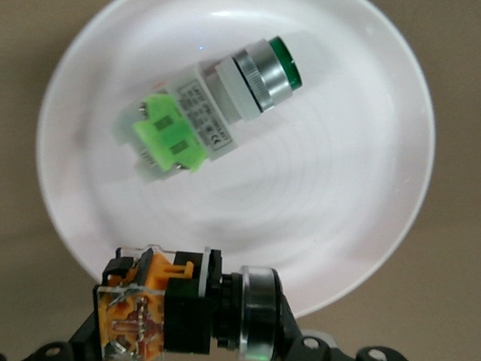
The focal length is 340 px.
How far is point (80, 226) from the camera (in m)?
0.18
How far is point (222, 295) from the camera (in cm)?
12.2
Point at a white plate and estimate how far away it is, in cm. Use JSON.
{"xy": [317, 197], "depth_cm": 18.4}
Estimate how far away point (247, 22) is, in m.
0.14
